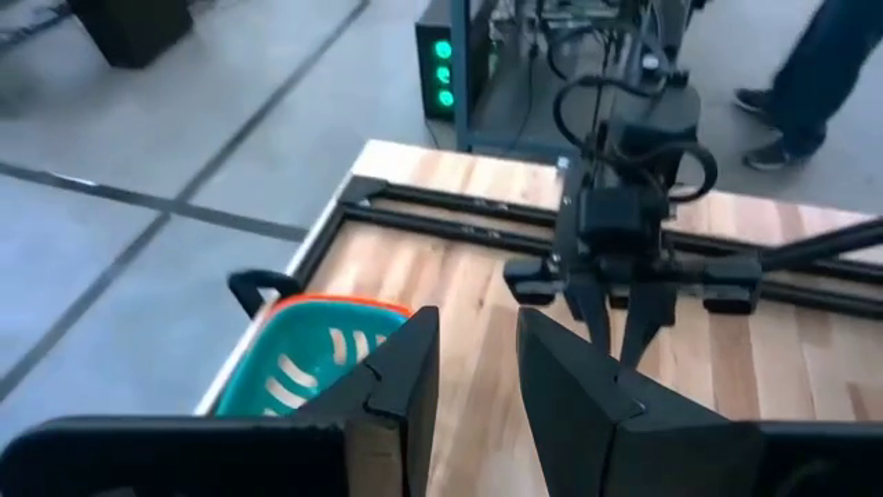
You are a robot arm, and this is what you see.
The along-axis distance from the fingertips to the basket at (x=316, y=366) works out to 33.9 centimeters.
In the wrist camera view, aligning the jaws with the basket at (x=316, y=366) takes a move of 15.8 centimeters to the left and 24.2 centimeters down.
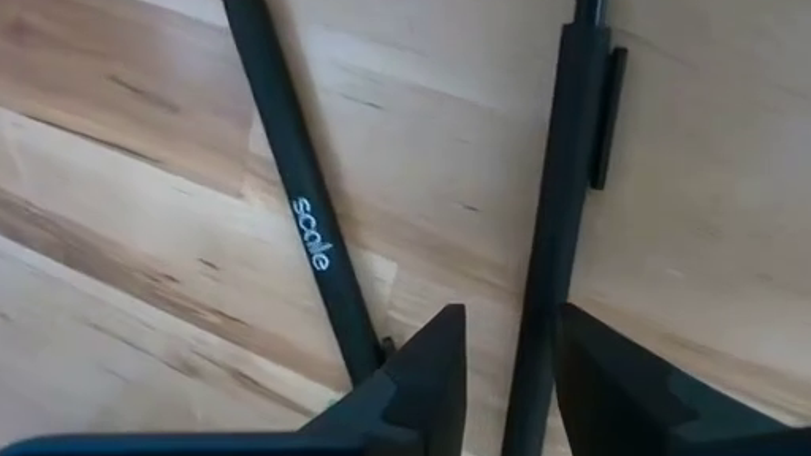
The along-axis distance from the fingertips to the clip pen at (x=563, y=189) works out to 1.2 centimeters.
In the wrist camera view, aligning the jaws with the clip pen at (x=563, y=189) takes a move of 1.1 centimeters to the right and 2.6 centimeters up.
